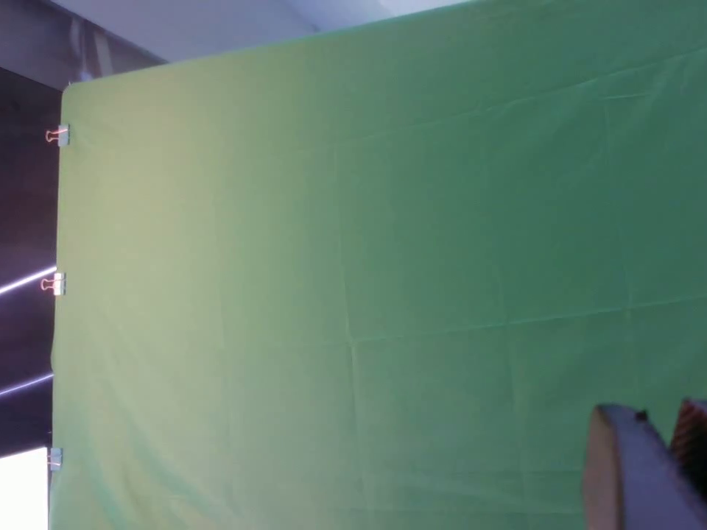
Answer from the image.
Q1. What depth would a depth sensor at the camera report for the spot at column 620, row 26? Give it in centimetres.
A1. 72.8

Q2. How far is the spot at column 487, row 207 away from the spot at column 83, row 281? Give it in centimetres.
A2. 60.4

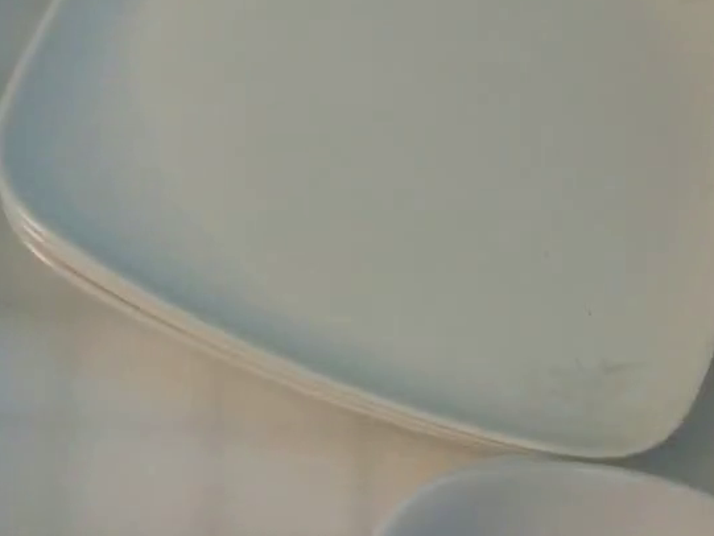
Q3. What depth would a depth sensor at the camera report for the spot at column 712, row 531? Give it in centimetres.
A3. 31.0

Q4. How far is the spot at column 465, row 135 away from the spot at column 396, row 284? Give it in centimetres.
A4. 6.2

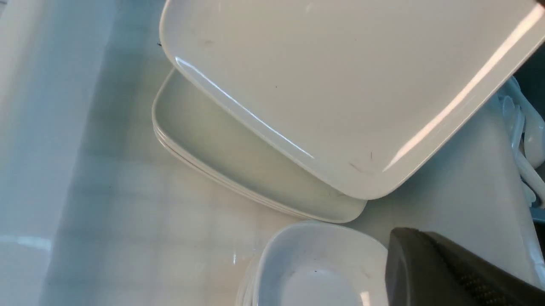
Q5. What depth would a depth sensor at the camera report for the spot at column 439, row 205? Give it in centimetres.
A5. 37.1

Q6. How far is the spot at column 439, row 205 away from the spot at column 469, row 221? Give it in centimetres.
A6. 4.0

